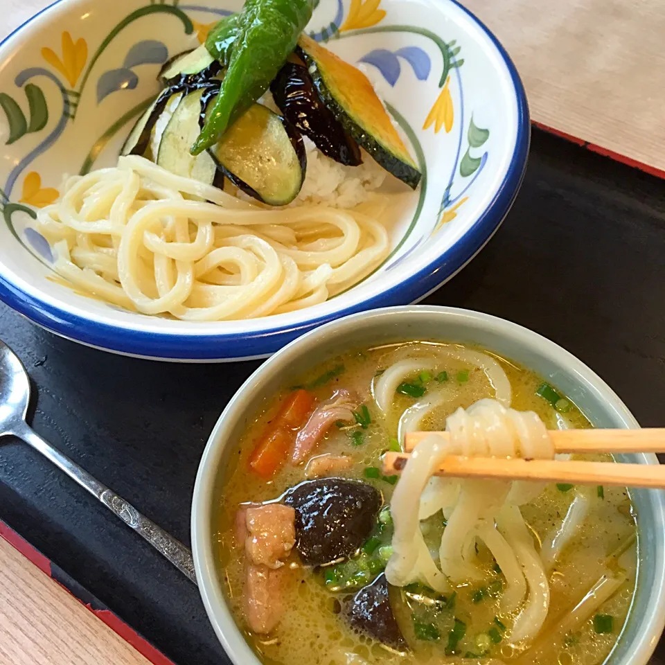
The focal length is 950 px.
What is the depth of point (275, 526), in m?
0.29
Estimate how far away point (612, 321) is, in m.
0.38
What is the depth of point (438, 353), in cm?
31.2
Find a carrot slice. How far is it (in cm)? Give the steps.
Pixel: (281, 433)
Edge pixels: (257, 473), (307, 391)
Span in the image = sqrt((307 - 257)**2 + (473 - 391)**2) = 96 px
Physical span ~ 3.1 cm
Depth = focal length * physical span / span in the image = 950 * 3.1 / 96 = 30.7 cm
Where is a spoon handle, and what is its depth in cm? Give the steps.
Pixel: (116, 503)
Edge pixels: (20, 427), (194, 574)
Span in the image = sqrt((194 - 20)**2 + (574 - 427)**2) = 228 px
Physical span ~ 8.2 cm
Depth = focal length * physical span / span in the image = 950 * 8.2 / 228 = 34.2 cm
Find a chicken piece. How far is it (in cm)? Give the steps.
Pixel: (324, 422)
Edge pixels: (291, 458), (351, 394)
Span in the image = sqrt((351 - 291)**2 + (458 - 394)**2) = 88 px
Physical span ~ 2.8 cm
Depth = focal length * physical span / span in the image = 950 * 2.8 / 88 = 30.2 cm
